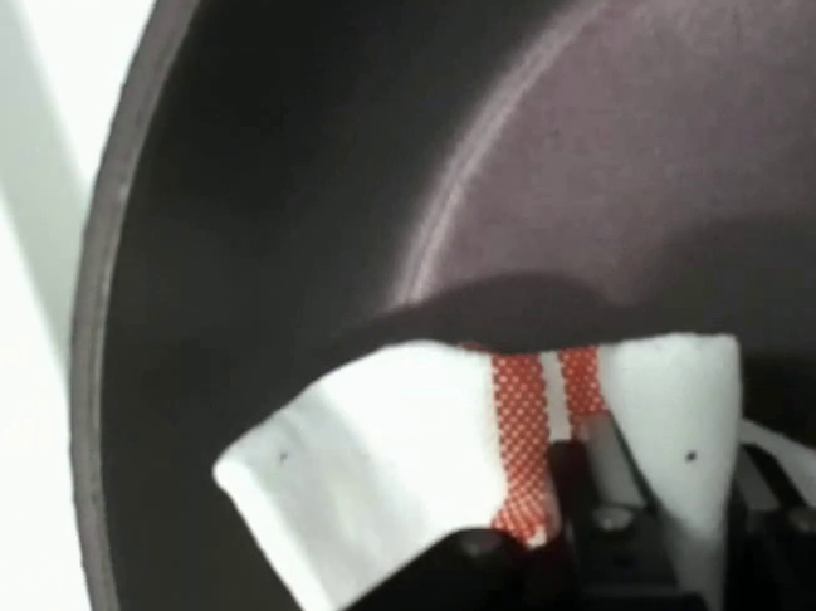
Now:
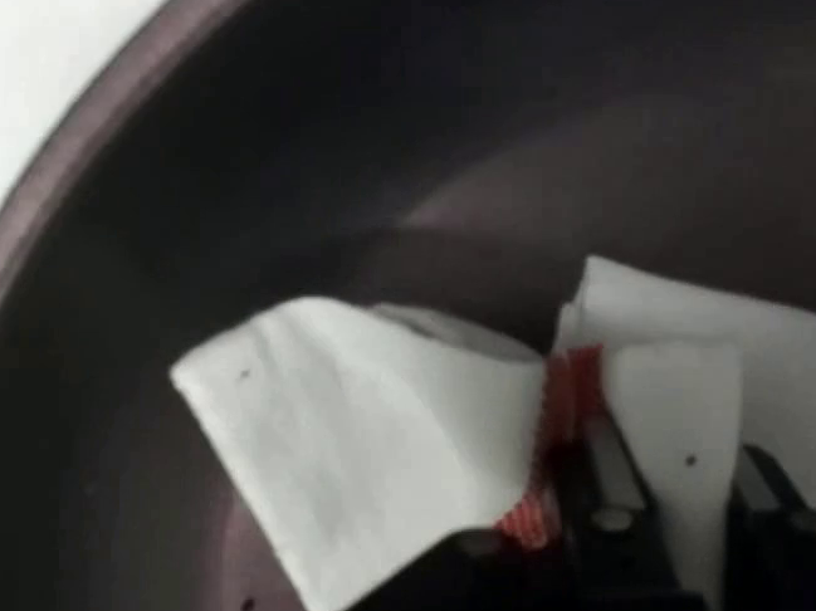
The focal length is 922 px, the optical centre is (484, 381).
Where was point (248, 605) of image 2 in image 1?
hidden
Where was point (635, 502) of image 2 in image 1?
on the gripper
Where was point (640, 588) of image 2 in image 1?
on the gripper
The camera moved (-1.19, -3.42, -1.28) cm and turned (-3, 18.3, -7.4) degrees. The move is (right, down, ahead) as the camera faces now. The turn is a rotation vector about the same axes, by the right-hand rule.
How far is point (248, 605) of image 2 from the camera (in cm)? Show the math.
Match in image 1: hidden, so can't triangulate
Estimated depth ≈ 20.8 cm
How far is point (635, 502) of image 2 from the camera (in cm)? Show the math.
Match in image 1: it moves with the camera, so can't triangulate
Estimated depth ≈ 13.4 cm
